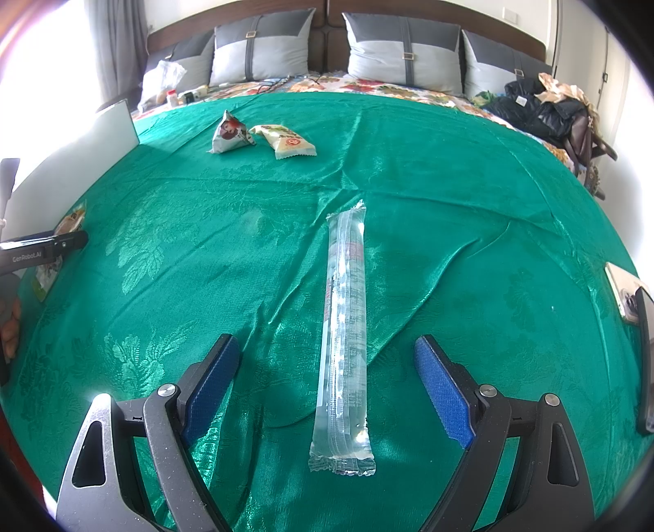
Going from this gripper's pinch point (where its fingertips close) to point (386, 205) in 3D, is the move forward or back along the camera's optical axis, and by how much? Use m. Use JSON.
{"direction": "forward", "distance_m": 0.055}

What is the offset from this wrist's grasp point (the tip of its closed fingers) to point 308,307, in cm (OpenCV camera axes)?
(-0.9, -1.7, 0.4)

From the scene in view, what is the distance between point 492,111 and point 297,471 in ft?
3.92

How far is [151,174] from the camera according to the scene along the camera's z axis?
0.24 metres

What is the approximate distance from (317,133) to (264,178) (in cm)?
11.6

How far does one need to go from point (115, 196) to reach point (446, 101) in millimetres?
1058

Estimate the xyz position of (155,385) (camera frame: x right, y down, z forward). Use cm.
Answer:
(-9.1, 6.1, 10.3)

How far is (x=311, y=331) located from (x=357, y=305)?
0.092 ft

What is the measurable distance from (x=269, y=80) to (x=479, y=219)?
3.944 ft

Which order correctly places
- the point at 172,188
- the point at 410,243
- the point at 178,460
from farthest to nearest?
1. the point at 172,188
2. the point at 410,243
3. the point at 178,460

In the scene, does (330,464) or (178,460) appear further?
(330,464)

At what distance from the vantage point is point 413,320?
0.414 feet

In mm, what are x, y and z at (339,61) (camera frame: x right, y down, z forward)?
(84, -1074, 956)

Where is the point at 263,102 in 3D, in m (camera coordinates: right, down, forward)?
(-0.119, -0.332, 0.404)

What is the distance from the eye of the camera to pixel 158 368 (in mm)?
109

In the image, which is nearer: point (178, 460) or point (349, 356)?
point (178, 460)

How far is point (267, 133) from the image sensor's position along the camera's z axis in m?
0.24

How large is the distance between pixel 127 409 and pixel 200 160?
0.27 meters

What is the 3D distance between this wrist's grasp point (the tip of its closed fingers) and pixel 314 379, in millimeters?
25

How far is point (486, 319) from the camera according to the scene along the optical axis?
12.4 centimetres

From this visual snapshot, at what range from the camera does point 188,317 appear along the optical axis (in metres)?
0.13

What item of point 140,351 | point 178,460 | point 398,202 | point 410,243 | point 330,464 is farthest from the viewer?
point 398,202

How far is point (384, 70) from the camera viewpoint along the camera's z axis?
33.20 inches

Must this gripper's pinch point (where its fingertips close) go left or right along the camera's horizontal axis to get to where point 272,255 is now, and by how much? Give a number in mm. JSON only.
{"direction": "left", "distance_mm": 33}

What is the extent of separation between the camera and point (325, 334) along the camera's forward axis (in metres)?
0.11

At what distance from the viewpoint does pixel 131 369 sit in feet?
0.35

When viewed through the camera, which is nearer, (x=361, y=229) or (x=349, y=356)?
(x=349, y=356)
